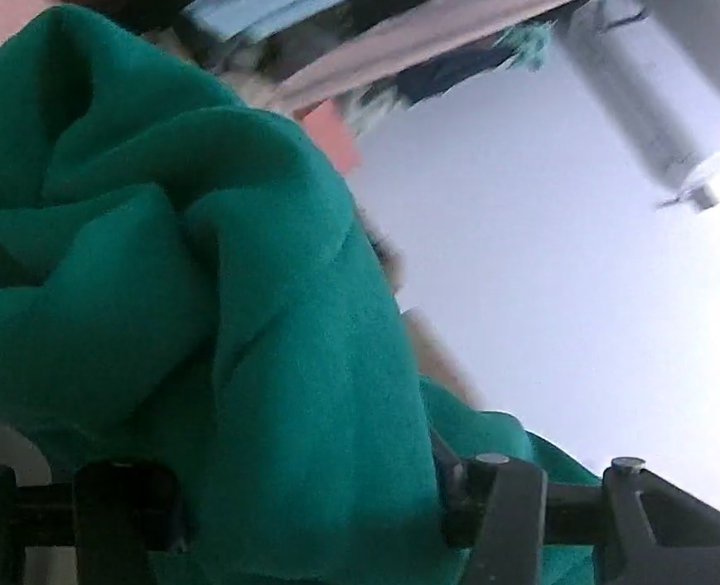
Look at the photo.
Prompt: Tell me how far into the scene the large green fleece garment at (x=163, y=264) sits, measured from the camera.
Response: 10 cm

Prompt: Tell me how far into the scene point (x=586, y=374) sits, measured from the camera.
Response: 202 cm

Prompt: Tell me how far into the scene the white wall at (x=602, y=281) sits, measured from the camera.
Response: 215 cm

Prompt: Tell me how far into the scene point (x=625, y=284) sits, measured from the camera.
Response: 213 cm

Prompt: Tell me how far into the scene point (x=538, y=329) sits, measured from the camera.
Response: 211 cm

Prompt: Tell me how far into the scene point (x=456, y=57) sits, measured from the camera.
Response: 184 cm

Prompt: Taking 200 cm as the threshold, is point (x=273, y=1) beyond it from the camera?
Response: No

